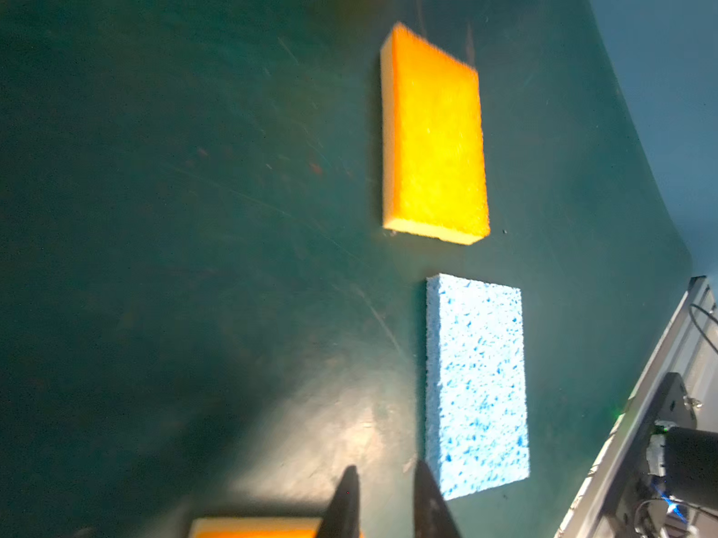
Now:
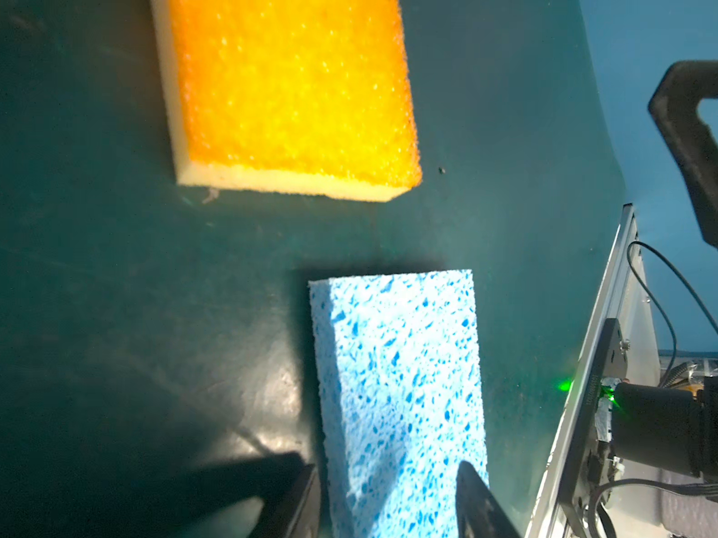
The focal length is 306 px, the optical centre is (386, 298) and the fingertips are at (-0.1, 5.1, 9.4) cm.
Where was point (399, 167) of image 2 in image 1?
[478, 226]
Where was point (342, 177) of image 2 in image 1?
[449, 228]
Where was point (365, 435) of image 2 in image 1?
[450, 356]
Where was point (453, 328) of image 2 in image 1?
[505, 320]
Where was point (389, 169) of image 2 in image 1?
[472, 226]
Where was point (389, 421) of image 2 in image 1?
[463, 356]
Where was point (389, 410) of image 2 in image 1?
[463, 349]
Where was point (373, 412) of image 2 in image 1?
[454, 346]
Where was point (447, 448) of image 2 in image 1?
[497, 390]
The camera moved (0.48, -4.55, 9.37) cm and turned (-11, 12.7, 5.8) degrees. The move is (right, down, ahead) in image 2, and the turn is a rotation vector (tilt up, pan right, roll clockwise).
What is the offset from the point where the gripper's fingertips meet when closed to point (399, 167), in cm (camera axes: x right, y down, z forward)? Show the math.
Match in image 1: (478, 226)
Lens distortion: small
Corrected for the turn = (478, 226) rotated by (11, -12.7, -5.8) degrees = (400, 158)
Parallax in y = 158 - 167 = -9 px, too small to triangulate
Depth ≈ 10.3 cm
Right of the camera ≈ 0.4 cm
Down from the camera ≈ -4.1 cm
From the fingertips = (right, down, depth) - fingertips = (0.4, -4.1, 10.3) - (-0.1, 5.1, 9.4) = (0.5, -9.2, 0.9) cm
Between the fingers? no
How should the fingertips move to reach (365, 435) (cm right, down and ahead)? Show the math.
Match in image 1: (450, 356)
Lens distortion: small
Corrected for the turn = (450, 356) rotated by (11, -12.7, -5.8) degrees = (383, 293)
Parallax in y = 293 - 435 = -142 px
Pixels from centre = 293 - 298 = -5 px
Depth = (focal length * move down - pixels from centre * move ahead) / parallax = (306 * (-4.55) - (-5) * 9.37) / (-142) = (-1392.3 - (-46.85)) / (-142) = -1345.45 / (-142) = 9.5 cm
Right of the camera ≈ -0.6 cm
Down from the camera ≈ 3.9 cm
From the fingertips = (right, down, depth) - fingertips = (-0.6, 3.9, 9.5) - (-0.1, 5.1, 9.4) = (-0.5, -1.2, 0.1) cm
Between the fingers? maybe
